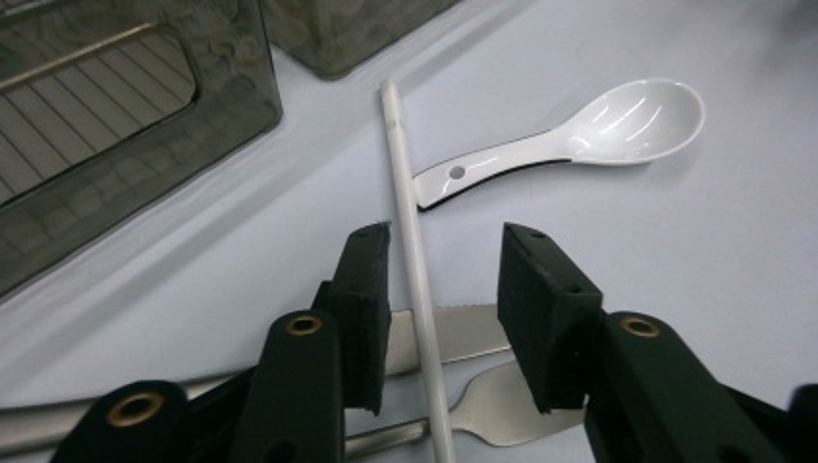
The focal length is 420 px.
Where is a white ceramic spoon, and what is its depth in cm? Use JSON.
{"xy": [637, 124], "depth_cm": 19.1}
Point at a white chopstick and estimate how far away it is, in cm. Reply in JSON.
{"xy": [390, 97], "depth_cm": 20.4}
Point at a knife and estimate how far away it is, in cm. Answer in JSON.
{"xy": [35, 425], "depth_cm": 12.3}
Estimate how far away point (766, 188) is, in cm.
19.2
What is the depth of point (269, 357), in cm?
6.1
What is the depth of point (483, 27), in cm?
24.1
